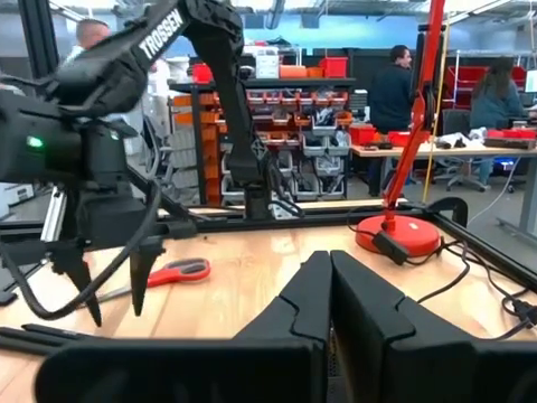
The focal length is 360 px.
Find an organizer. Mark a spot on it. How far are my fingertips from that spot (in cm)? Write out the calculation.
Where the fingertips would meet: pixel (327, 265), depth ≈ 10.9 cm
Organizer: pixel (329, 163), depth ≈ 243.6 cm
Ahead = object depth - fingertip depth = 243.6 - 10.9 = 232.7 cm
Right of the fingertips ≈ 23.7 cm
Down from the fingertips ≈ -28.3 cm
Straight-line distance = sqrt(ahead^2 + right^2 + down^2) = sqrt(232.7^2 + 23.7^2 + (-28.3)^2) = 235.6 cm
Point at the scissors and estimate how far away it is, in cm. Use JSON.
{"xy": [187, 270], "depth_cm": 55.7}
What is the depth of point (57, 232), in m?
0.646
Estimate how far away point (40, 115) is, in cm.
31.8
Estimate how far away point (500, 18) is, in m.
4.869
